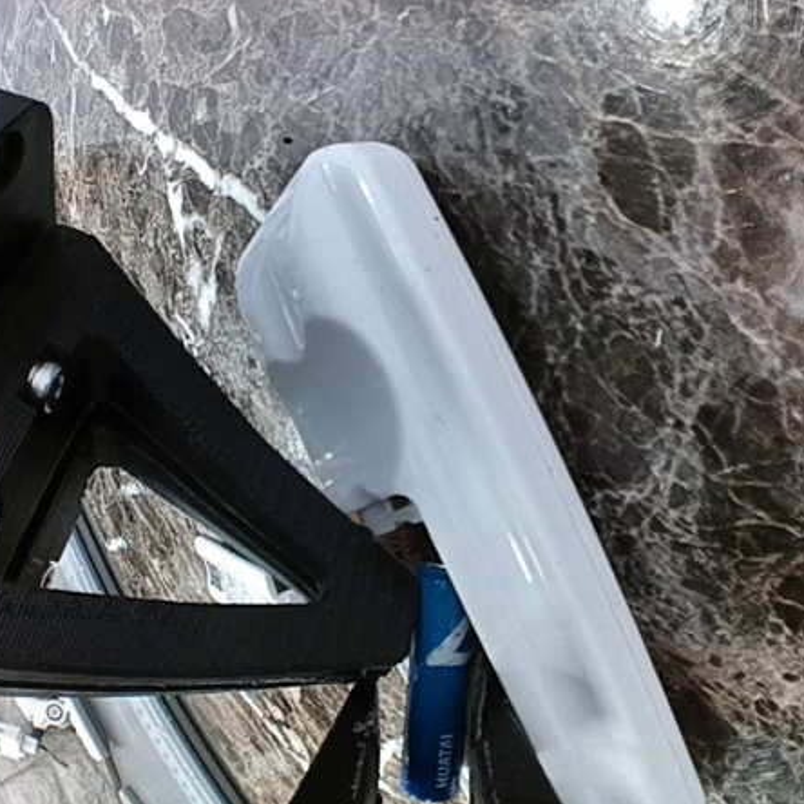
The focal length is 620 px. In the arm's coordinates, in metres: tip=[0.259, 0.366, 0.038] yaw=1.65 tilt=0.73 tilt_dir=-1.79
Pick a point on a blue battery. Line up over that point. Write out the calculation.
Blue battery: pixel (444, 640)
Where the gripper would land: (505, 637)
Error right in the picture: about 0.001 m
Error up in the picture: about 0.012 m
Picture right, in the arm's axes = (cos(yaw), sin(yaw)) = (cos(1.65), sin(1.65)) = (-0.079, 0.997)
Picture up, in the arm's axes = (-sin(yaw), cos(yaw)) = (-0.997, -0.079)
Move = error right * picture right + error up * picture up = 0.001 * (-0.079, 0.997) + 0.012 * (-0.997, -0.079) = (-0.012, 0.000) m
Target = tip + move = (0.259, 0.366) + (-0.012, 0.000) = (0.247, 0.366) m
Distance to move = sqrt((-0.012)^2 + 0.000^2) = 0.012 m
Already lined up (within 0.02 m)? 0.012 < 0.02, so yes
